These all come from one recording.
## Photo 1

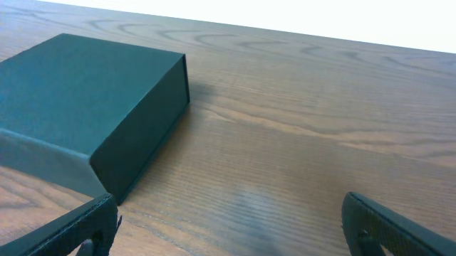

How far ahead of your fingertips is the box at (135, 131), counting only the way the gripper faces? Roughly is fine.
Roughly 0.14 m ahead of the tips.

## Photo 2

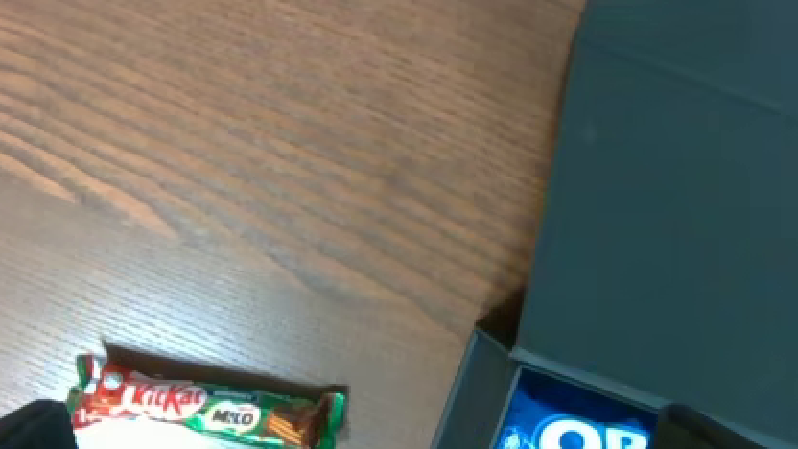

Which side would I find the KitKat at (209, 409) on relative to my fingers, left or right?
The KitKat at (209, 409)? left.

